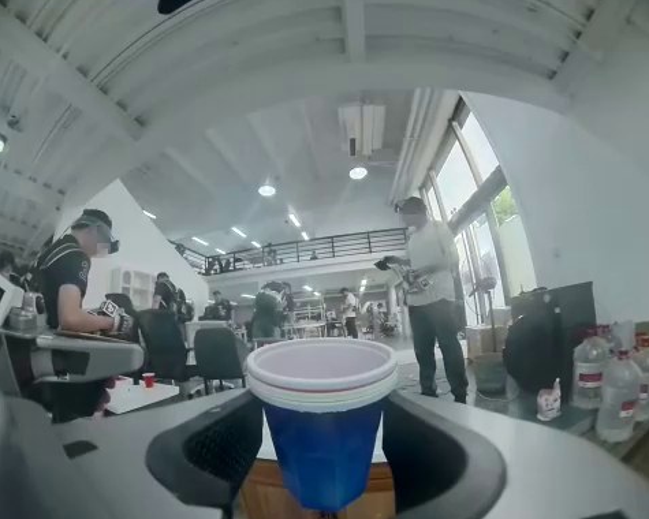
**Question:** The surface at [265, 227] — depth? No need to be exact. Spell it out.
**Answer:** seven hundred twenty-seven centimetres

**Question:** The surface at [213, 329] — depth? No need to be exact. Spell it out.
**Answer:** one hundred thirty-nine centimetres

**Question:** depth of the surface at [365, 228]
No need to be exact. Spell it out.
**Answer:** six hundred ninety-seven centimetres

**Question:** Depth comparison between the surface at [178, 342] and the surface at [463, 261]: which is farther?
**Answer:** the surface at [463, 261]

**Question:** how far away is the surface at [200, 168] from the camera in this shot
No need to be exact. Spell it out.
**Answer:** five hundred fifty-nine centimetres

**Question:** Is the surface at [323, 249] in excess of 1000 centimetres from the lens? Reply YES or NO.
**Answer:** NO

